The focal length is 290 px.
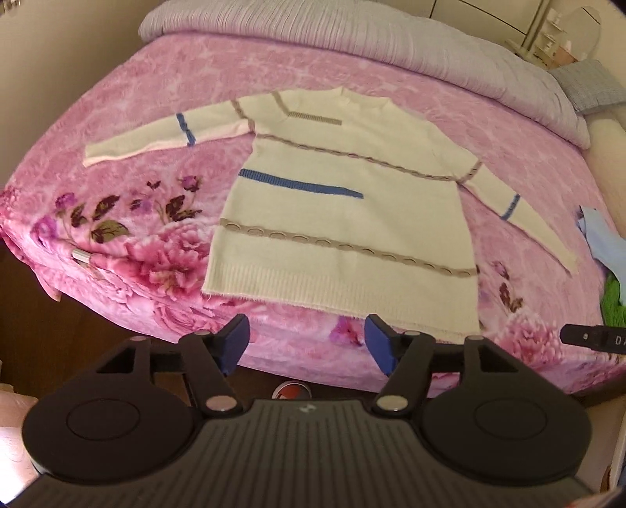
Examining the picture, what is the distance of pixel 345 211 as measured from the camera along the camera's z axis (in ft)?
1.586

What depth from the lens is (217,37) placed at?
32.79 inches

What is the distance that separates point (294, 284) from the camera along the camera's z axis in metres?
0.412

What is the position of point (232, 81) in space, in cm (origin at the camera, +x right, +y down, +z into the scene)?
(-21.0, -46.8, 69.2)

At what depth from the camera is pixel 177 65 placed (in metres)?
0.718

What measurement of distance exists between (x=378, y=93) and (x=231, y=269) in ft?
2.152

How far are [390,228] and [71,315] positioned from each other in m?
1.103

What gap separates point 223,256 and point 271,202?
12.5 centimetres

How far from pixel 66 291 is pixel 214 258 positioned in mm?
481

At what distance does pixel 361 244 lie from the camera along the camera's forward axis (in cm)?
45.4

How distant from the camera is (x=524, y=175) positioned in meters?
0.662

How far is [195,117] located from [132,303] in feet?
1.401

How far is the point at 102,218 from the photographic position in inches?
16.59

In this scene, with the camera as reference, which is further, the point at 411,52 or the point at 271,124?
the point at 411,52

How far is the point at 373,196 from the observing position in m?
0.510

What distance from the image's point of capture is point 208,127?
56.8 centimetres

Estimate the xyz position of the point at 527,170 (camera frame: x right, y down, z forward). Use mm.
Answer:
(670, -243, 677)

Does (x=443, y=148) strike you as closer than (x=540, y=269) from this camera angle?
No

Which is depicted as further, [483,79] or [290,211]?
[483,79]

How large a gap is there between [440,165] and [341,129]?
241mm

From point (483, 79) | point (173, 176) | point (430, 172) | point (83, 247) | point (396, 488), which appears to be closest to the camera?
point (396, 488)

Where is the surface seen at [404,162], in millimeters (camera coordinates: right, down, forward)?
(207, -188, 581)

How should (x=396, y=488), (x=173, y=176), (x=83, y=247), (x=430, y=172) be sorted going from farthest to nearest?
(x=430, y=172) > (x=173, y=176) > (x=83, y=247) > (x=396, y=488)
